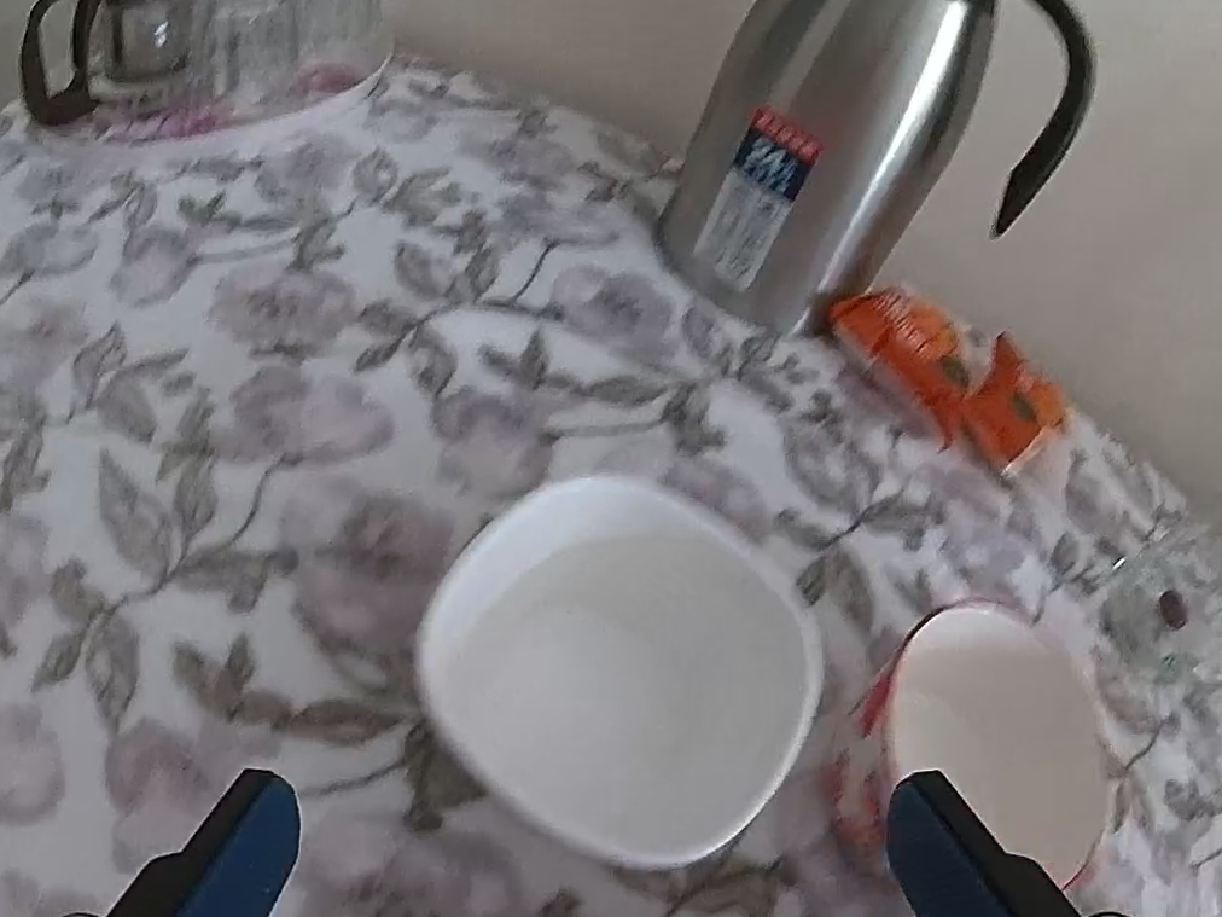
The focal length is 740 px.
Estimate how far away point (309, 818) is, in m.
0.22
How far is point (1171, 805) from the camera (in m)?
0.30
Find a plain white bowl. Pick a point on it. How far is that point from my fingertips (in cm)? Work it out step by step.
Where the fingertips would meet: at (585, 764), depth ≈ 13.1 cm
Plain white bowl: at (621, 665), depth ≈ 27.2 cm
Ahead = object depth − fingertip depth = 27.2 − 13.1 = 14.1 cm
Right of the fingertips ≈ 1.3 cm
Down from the fingertips ≈ 0.0 cm
Total distance = √(ahead² + right² + down²) = √(14.1² + 1.3² + 0.0²) = 14.2 cm
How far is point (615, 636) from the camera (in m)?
0.28
